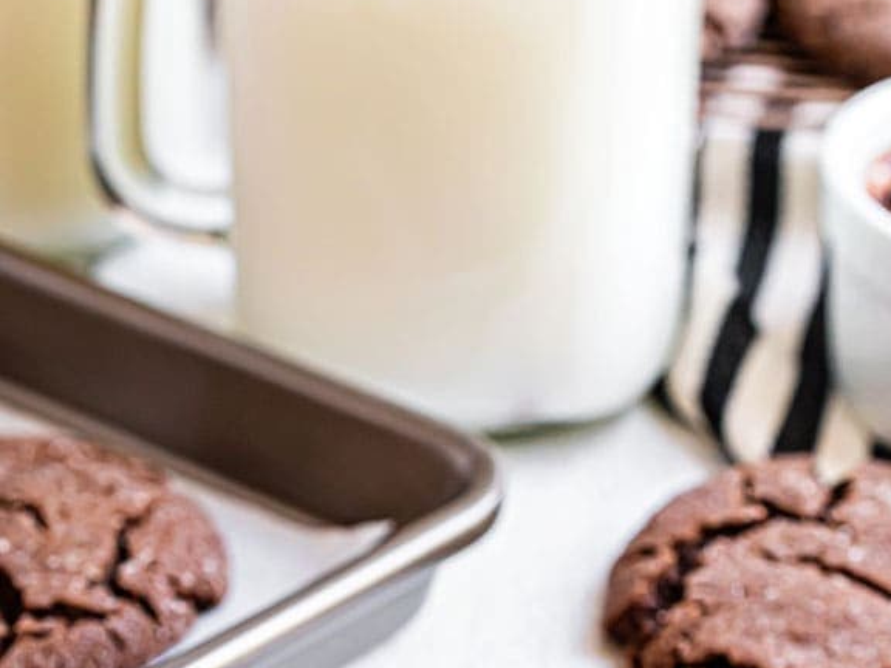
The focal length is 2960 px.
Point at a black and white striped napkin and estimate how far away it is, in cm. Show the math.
Position in the image: (760, 305)
Endpoints: (747, 129), (772, 453)
Span in pixels = √((772 − 747)² + (453 − 129)²) = 325 px
Real span ≈ 7.5 cm
Depth = focal length × real span ÷ span in pixels = 2960 × 7.5 ÷ 325 = 68.3 cm
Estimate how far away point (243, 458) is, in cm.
61.1
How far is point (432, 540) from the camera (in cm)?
53.6
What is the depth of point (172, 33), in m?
0.670
